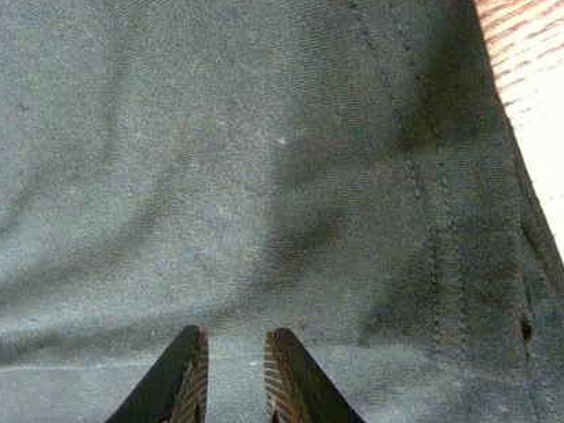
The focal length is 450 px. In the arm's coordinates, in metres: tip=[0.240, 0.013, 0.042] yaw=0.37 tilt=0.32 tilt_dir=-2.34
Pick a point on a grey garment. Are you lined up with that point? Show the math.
Grey garment: at (180, 139)
Going straight down, the gripper lands at: (281, 220)
Gap right in the image: about -0.033 m
Gap up in the image: about 0.020 m
Image right, in the arm's axes = (cos(yaw), sin(yaw)) = (cos(0.37), sin(0.37)) = (0.932, 0.362)
Image up, in the arm's axes = (-sin(yaw), cos(yaw)) = (-0.362, 0.932)
Move = gap right * image right + gap up * image up = -0.033 * (0.932, 0.362) + 0.020 * (-0.362, 0.932) = (-0.038, 0.007) m
New position = tip + move = (0.240, 0.013) + (-0.038, 0.007) = (0.202, 0.020) m
Length of the move = sqrt((-0.038)^2 + 0.007^2) = 0.039 m
Lined up (within 0.02 m)? 0.039 >= 0.02, so no
